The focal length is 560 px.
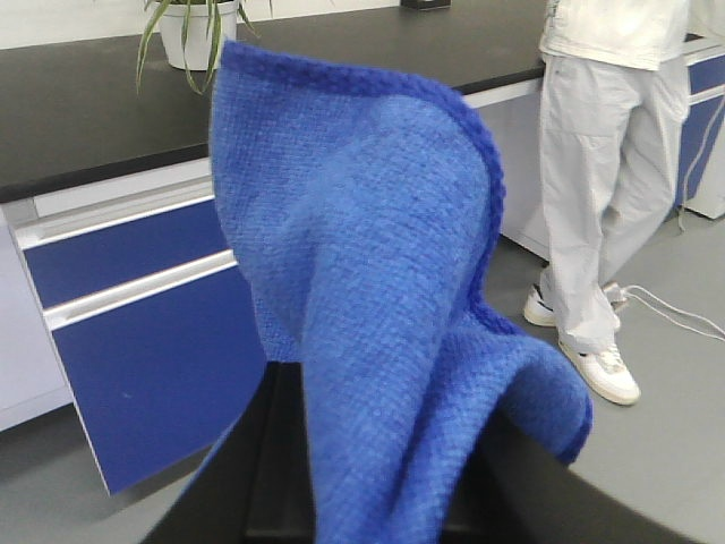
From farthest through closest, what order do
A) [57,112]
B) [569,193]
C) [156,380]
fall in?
[569,193] → [156,380] → [57,112]

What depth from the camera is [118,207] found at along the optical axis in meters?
0.850

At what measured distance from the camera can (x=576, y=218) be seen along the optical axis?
135.7 cm

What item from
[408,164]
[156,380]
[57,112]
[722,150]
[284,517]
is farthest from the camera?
[722,150]

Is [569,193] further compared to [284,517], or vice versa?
[569,193]

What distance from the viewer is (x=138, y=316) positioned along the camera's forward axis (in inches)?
37.75

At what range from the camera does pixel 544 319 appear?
1.678 meters

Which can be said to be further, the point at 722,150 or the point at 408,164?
the point at 722,150

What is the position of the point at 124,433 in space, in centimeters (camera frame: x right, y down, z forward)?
(-44.5, 33.7, 105.6)

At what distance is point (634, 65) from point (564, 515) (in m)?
1.269

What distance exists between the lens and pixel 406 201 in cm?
9.4

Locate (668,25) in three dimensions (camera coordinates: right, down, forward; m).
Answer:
(0.604, -0.450, 1.112)

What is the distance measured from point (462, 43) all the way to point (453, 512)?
147.2cm

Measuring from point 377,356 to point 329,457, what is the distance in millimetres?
16

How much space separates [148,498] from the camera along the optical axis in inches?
47.34

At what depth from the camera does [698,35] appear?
1.576 metres

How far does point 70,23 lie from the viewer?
132.2 centimetres

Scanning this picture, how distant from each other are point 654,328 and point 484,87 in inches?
40.20

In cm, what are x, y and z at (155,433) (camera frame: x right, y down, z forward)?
(-40.2, 35.2, 110.2)

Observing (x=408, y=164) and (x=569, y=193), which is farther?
(x=569, y=193)

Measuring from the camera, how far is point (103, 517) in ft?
3.818

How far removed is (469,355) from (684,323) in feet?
6.321

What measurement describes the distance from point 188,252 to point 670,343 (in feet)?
4.649
